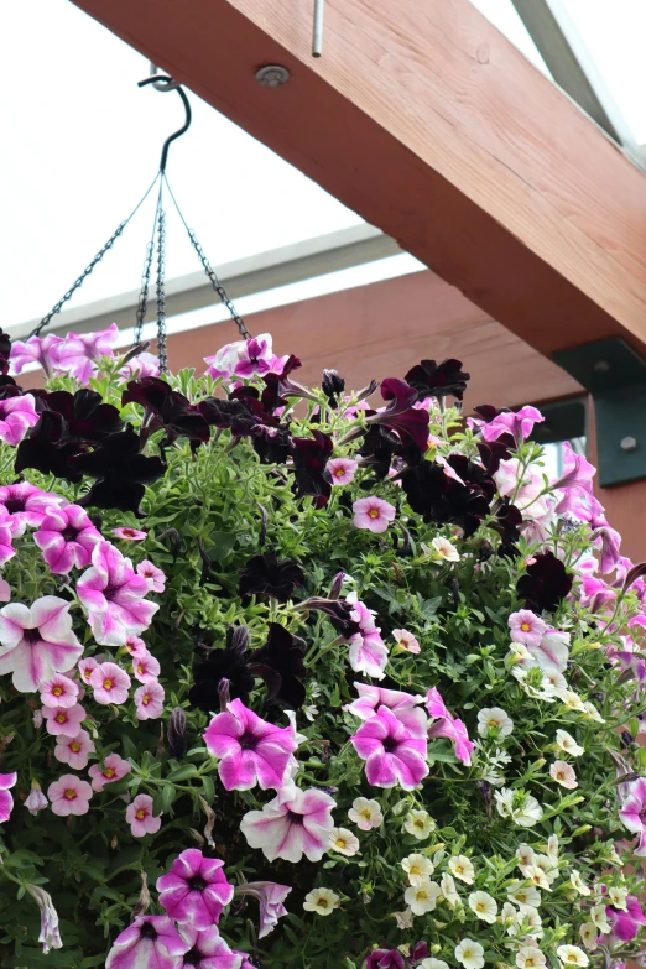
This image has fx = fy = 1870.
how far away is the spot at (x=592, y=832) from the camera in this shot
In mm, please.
1318 mm
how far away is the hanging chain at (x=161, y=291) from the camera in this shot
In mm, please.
1610 mm
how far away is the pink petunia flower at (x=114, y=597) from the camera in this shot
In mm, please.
1116 mm
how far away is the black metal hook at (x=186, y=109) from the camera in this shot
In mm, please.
1680 mm
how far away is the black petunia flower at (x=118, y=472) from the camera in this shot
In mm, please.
1153 mm
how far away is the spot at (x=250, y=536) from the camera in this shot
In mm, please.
1237 mm
